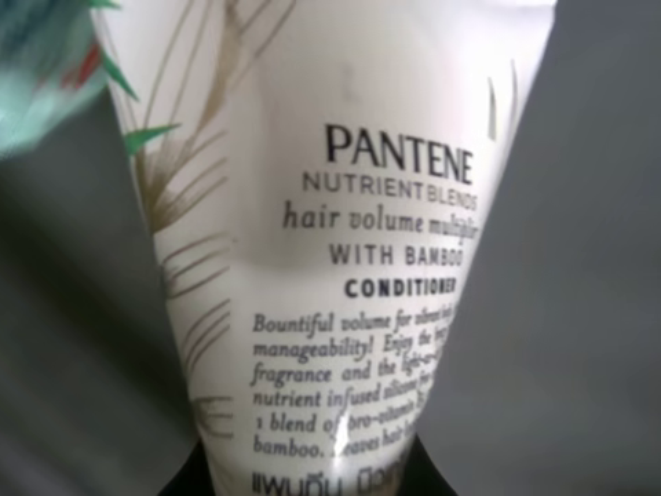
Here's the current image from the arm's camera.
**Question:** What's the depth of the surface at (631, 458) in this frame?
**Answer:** 0.139 metres

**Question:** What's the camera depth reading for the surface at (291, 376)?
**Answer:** 0.056 metres

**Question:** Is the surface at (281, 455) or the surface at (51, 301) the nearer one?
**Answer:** the surface at (281, 455)

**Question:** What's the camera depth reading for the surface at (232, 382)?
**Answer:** 0.058 metres

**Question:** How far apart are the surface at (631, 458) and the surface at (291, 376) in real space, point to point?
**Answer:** 0.134 metres

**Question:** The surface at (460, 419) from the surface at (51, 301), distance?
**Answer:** 0.116 metres

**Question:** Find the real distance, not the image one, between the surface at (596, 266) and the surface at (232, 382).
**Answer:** 0.113 metres

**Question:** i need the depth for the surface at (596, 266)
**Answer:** 0.129 metres

